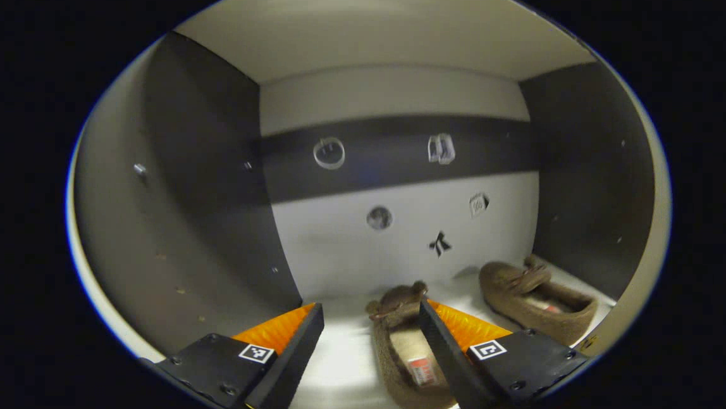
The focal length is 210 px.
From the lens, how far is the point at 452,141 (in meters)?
0.273

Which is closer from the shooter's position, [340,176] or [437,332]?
[437,332]

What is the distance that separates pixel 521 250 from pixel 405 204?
292mm

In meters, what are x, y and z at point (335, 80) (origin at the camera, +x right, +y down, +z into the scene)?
(-0.042, -0.210, 0.248)

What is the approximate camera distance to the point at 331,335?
0.226 m

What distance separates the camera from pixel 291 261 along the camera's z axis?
0.293 m

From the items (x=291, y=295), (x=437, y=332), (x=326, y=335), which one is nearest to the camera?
(x=437, y=332)

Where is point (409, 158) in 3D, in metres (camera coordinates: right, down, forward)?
(0.065, -0.074, 0.274)

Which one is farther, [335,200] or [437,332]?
[335,200]

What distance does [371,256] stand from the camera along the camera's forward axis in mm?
296

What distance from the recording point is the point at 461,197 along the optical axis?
0.945 feet

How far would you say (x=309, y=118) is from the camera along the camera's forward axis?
25.6cm

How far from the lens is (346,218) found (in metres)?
0.284

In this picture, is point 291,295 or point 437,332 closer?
point 437,332

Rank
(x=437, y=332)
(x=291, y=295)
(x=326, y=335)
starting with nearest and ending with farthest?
(x=437, y=332) → (x=326, y=335) → (x=291, y=295)

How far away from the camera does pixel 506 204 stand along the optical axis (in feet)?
0.974

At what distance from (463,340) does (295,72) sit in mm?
386

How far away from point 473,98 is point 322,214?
0.330 metres

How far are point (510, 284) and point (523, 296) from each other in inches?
1.27

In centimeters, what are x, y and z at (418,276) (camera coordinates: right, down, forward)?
(9.3, 13.5, 30.7)

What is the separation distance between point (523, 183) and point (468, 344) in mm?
362

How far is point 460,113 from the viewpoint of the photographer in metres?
0.267

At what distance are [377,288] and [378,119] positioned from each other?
0.297 m
